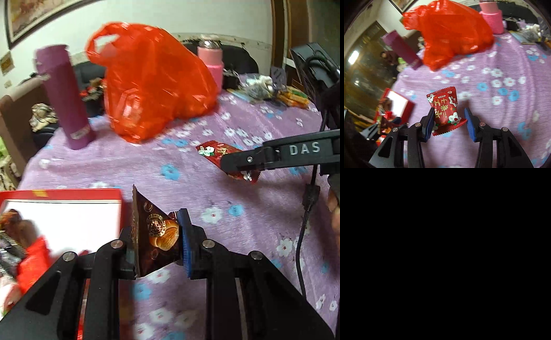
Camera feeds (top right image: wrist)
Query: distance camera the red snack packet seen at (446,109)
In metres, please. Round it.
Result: 0.11 metres
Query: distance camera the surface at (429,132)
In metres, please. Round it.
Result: 0.08 metres
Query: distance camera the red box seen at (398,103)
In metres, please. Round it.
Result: 0.24 metres
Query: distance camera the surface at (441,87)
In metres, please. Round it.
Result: 0.19 metres
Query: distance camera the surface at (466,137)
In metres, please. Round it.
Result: 0.11 metres
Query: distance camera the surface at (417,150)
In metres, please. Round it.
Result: 0.04 metres
